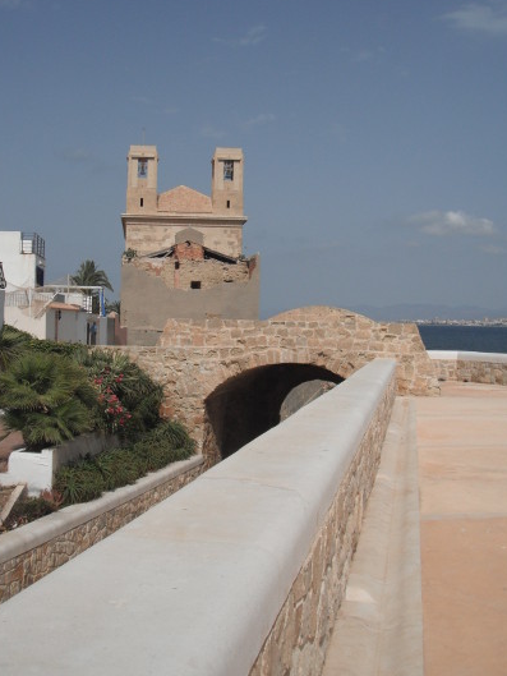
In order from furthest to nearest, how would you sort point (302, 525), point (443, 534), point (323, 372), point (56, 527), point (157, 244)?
point (157, 244) → point (323, 372) → point (56, 527) → point (443, 534) → point (302, 525)

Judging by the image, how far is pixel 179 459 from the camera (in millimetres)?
17631

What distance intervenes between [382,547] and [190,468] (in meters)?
13.5

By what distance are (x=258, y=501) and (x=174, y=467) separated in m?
14.7

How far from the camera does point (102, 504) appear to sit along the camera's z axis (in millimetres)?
13764

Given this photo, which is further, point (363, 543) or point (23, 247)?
point (23, 247)

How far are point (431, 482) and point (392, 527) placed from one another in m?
1.09

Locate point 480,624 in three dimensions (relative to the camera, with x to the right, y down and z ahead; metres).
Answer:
(0.95, 1.20, 3.29)

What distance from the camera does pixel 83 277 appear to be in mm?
57507

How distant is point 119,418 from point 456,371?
8062 millimetres

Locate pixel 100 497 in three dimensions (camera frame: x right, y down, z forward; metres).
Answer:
(-2.76, 2.87, 14.00)

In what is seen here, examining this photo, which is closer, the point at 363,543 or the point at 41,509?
the point at 363,543

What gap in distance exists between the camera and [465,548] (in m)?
4.30

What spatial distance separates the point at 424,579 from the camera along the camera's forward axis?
386 cm

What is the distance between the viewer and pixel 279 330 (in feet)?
54.0

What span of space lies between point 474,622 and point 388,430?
229 inches

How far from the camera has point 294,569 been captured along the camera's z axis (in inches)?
92.8

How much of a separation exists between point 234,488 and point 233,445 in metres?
20.2

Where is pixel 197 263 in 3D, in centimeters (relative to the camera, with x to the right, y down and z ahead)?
(-256, -337, 3538)

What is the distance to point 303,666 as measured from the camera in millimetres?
2661

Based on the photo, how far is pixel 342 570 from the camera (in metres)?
3.83

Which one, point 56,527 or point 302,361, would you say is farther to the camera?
point 302,361

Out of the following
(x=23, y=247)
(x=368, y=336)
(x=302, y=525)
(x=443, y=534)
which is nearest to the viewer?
(x=302, y=525)
